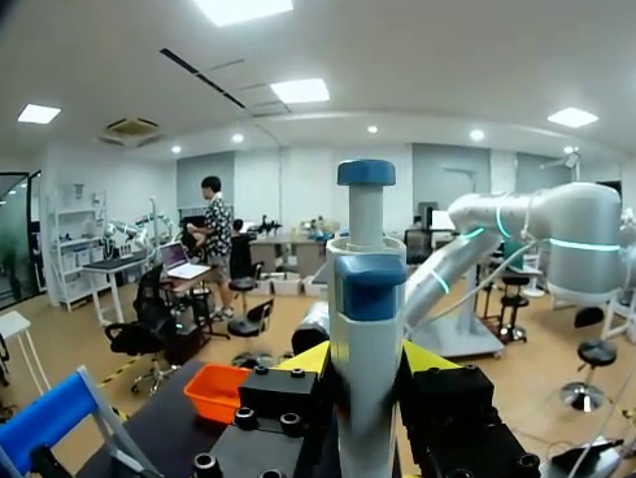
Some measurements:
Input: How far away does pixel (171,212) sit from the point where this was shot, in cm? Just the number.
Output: 603.4
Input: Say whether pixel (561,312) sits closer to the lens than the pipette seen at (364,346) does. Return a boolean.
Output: False
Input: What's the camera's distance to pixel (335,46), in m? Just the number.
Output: 1.932
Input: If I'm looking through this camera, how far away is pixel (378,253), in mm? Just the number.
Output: 77
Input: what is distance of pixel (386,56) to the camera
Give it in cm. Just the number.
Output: 205.7
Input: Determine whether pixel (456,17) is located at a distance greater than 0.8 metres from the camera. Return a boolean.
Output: True
